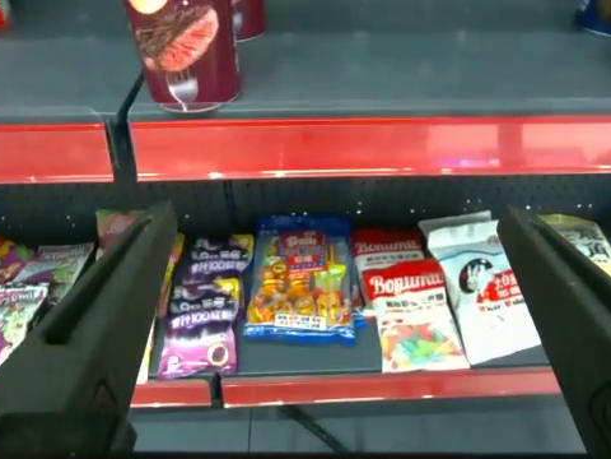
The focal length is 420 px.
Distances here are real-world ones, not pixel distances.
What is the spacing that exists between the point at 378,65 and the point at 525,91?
11.0cm

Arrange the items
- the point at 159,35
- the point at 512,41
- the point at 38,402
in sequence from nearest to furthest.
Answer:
the point at 38,402 < the point at 159,35 < the point at 512,41

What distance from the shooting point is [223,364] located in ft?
1.931

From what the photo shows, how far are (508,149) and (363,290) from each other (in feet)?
1.304

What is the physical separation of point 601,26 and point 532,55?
9.9 centimetres

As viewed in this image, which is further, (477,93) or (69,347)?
(477,93)

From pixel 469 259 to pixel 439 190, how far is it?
14.2 cm

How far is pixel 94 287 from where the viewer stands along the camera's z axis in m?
0.091

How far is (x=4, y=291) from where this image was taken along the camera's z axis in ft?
2.155

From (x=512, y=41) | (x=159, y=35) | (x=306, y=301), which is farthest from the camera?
(x=306, y=301)

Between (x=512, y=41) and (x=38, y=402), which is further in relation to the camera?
(x=512, y=41)

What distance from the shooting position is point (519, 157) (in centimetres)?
29.2

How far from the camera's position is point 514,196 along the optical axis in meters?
0.761

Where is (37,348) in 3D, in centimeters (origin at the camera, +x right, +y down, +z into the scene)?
(-4.9, 2.2, 7.7)

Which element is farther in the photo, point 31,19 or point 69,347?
point 31,19

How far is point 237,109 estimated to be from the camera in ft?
0.949

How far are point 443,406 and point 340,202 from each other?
1.804 feet

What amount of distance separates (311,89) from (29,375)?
0.275m

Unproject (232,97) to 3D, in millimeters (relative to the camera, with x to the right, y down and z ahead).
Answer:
(-51, -91, 295)

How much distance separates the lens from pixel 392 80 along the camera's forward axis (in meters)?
0.319

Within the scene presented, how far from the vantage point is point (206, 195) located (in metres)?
0.728

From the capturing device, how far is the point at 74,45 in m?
0.386

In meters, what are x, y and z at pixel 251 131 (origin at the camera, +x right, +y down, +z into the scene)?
(-0.036, -0.065, 0.285)
